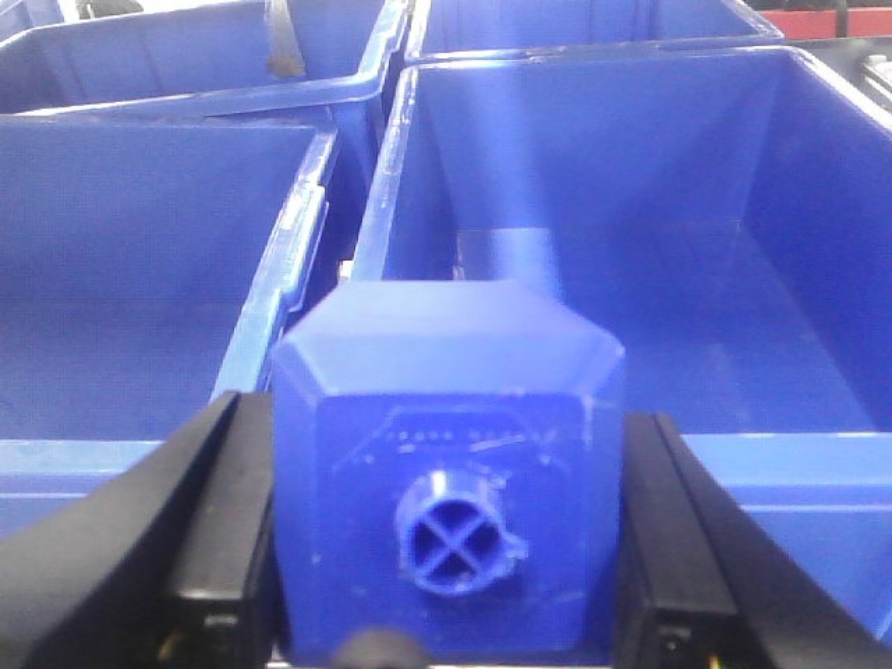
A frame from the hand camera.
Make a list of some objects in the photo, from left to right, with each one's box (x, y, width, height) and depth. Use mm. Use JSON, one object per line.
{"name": "blue plastic bin", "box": [0, 118, 334, 324], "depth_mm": 617}
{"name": "blue plastic bin", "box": [0, 0, 407, 256], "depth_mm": 858}
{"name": "blue plastic bin", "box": [353, 47, 539, 420], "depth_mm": 684}

